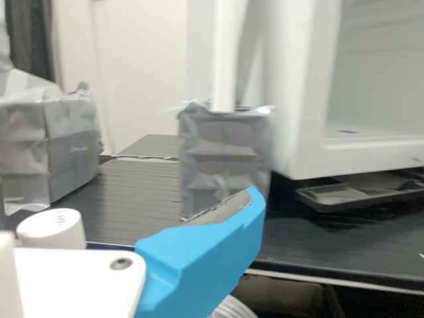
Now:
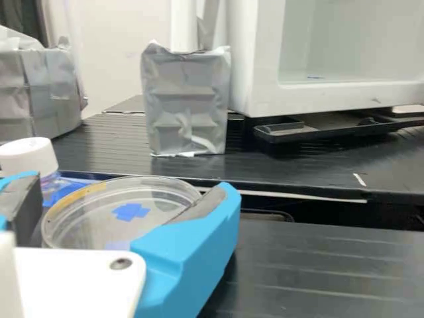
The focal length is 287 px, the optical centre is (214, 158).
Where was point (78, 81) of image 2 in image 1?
[98, 127]
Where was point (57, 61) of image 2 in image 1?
[79, 111]
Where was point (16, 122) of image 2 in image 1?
[31, 177]
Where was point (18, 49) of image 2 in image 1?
[41, 100]
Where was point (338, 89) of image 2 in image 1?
[382, 148]
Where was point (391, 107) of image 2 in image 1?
out of view
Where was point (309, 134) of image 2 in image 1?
[360, 203]
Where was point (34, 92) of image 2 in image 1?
[54, 145]
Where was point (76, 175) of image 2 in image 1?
[98, 246]
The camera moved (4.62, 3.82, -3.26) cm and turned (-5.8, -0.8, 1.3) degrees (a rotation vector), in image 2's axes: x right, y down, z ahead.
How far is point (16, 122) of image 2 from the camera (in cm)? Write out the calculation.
Same point in image 1: (31, 177)
Lens distortion: small
With the camera's turn undone = (31, 177) rotated by (5.8, 0.8, -1.3) degrees = (37, 152)
Shift in y = 152 - 122 = 30 px
Pixels from centre = 152 - 158 = -6 px
Depth = (focal length * move down - pixels from centre * move ahead) / shift = (287 * 3.82 - (-6) * (-3.26)) / 30 = (1096.34 - 19.56) / 30 = 1076.78 / 30 = 35.9 cm
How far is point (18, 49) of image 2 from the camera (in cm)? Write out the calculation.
Same point in image 1: (41, 100)
Lens distortion: small
With the camera's turn undone = (41, 100) rotated by (5.8, 0.8, -1.3) degrees = (41, 74)
Shift in y = 74 - 49 = 25 px
Pixels from centre = 74 - 158 = -84 px
Depth = (focal length * move down - pixels from centre * move ahead) / shift = (287 * 3.82 - (-84) * (-3.26)) / 25 = (1096.34 - 273.84) / 25 = 822.5 / 25 = 32.9 cm
